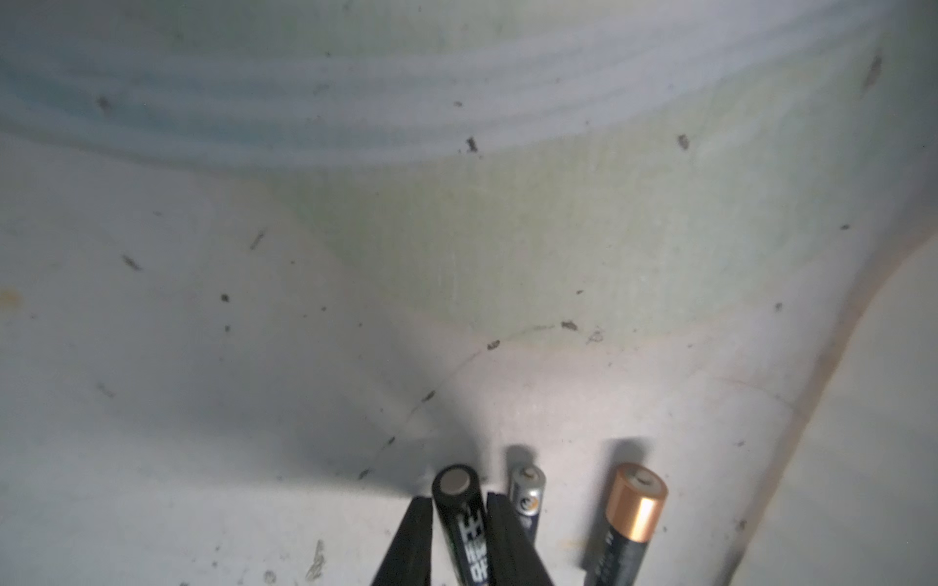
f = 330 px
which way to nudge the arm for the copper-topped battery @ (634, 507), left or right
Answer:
Right!
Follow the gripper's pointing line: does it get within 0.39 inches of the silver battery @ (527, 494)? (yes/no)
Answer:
No
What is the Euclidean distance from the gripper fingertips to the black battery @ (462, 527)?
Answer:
Around 0.3 inches, I'd say.
